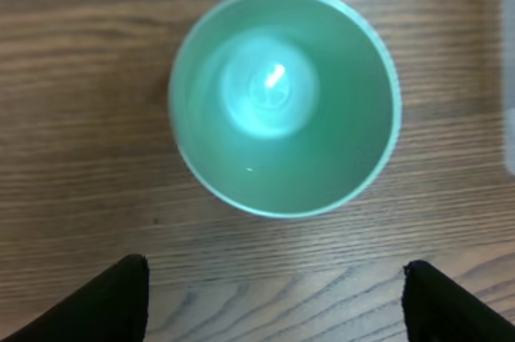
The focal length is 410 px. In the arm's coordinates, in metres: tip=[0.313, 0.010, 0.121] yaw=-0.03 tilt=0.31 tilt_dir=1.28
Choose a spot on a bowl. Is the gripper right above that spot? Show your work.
Bowl: at (286, 104)
Where the gripper would land: (264, 202)
Gap right in the picture ≈ 0.015 m
Gap up in the picture ≈ 0.028 m
Picture right, in the arm's axes = (cos(yaw), sin(yaw)) = (cos(-0.03), sin(-0.03)) = (1.000, -0.030)
Picture up, in the arm's axes = (-sin(yaw), cos(yaw)) = (0.030, 1.000)
Move = gap right × picture right + gap up × picture up = 0.015 × (1.000, -0.030) + 0.028 × (0.030, 1.000) = (0.016, 0.028) m
Goal = tip + move = (0.313, 0.010) + (0.016, 0.028) = (0.329, 0.038) m
Distance to move = √(0.016² + 0.028²) = 0.032 m
Lined up (within 0.02 m)? 0.032 ≥ 0.02, so no
